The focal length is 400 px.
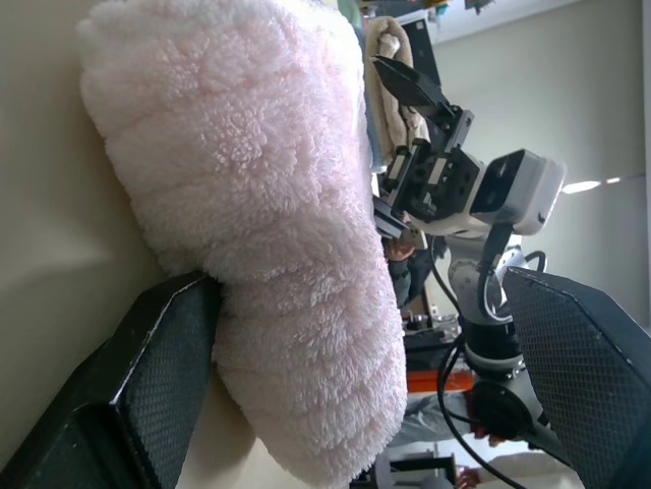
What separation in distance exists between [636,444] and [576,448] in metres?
0.014

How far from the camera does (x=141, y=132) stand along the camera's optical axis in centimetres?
7.3

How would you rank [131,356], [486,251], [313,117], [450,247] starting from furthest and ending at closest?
1. [450,247]
2. [486,251]
3. [313,117]
4. [131,356]

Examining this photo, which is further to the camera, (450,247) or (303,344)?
(450,247)

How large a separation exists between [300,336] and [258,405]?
23 mm

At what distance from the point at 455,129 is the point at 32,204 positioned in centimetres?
25.4

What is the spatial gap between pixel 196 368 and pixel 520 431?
1.259ft

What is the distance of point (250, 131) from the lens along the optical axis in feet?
0.242

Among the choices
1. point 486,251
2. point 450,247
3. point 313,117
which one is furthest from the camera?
point 450,247

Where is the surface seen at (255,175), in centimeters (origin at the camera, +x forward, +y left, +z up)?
(7.6, 1.3, 1.3)

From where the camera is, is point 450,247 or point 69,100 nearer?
point 69,100

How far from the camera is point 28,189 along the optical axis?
67 millimetres

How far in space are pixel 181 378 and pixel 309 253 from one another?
0.110 feet

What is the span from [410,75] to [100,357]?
0.242m

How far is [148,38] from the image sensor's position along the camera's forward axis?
0.224 ft

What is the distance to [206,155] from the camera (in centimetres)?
7.3

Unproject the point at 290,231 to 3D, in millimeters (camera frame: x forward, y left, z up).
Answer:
(80, 7, 3)

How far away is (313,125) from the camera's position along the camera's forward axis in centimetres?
8.2

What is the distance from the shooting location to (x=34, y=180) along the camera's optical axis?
67 millimetres

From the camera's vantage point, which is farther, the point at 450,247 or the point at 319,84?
the point at 450,247

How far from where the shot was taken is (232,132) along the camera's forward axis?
0.237 feet

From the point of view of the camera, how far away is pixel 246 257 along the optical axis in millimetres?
82

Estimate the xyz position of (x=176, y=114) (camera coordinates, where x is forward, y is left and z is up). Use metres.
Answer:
(0.071, 0.026, 0.023)
